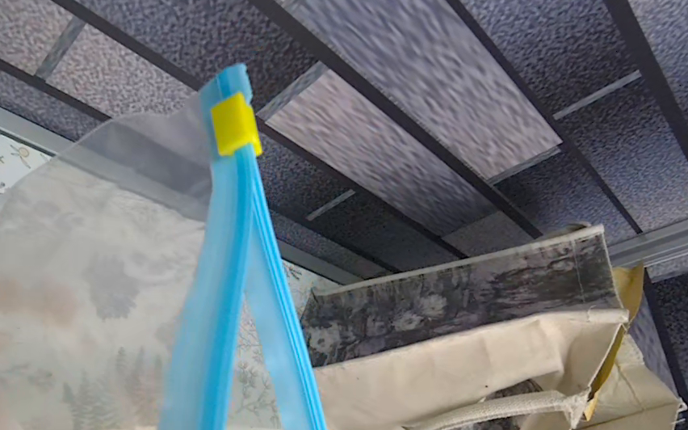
From the viewpoint of this photo, the spot at pixel (x=628, y=45) is 572 mm away.
Of the spot at pixel (x=75, y=60) and the spot at pixel (x=381, y=300), the lower depth value goes to the spot at pixel (x=75, y=60).
Of the two, the spot at pixel (x=609, y=278) and the spot at pixel (x=431, y=223), the farther is the spot at pixel (x=431, y=223).
In terms of distance to the camera, between the spot at pixel (x=230, y=330) and the spot at pixel (x=508, y=382) the larger belongs to the spot at pixel (x=508, y=382).
